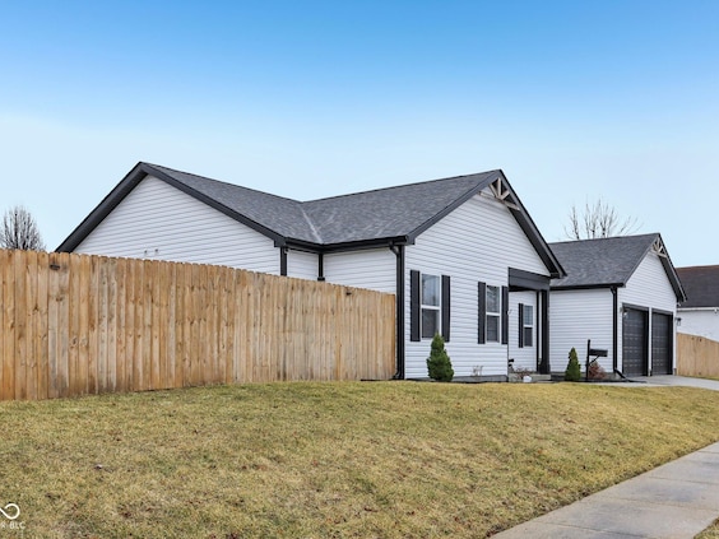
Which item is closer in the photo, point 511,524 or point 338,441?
point 511,524

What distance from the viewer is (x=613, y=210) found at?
6026cm

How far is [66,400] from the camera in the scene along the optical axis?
32.5 feet

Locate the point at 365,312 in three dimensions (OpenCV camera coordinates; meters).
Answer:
(0.12, 0.91, 16.50)

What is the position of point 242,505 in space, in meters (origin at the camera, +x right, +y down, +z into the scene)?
(-1.02, 2.07, 6.94)

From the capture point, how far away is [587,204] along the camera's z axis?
200 feet

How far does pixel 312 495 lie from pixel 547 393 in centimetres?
954

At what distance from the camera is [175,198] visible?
20958 millimetres

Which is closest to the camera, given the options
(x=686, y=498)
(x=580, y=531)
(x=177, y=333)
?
(x=580, y=531)

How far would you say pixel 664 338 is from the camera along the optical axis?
34060 millimetres

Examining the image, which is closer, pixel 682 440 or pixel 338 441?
pixel 338 441

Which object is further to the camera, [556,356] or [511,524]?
[556,356]

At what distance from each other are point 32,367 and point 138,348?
164 centimetres

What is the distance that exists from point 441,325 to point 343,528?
42.5 ft

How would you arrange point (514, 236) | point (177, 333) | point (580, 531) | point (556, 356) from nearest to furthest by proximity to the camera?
point (580, 531) < point (177, 333) < point (514, 236) < point (556, 356)

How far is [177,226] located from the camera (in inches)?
822

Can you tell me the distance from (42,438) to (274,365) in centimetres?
609

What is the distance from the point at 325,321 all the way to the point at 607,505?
24.5ft

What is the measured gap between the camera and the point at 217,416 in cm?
957

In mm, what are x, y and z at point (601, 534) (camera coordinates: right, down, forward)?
(2239, 2458, 7270)

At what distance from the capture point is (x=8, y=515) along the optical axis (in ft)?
19.6

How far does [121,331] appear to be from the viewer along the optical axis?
11.2m

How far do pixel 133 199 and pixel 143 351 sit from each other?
1152cm
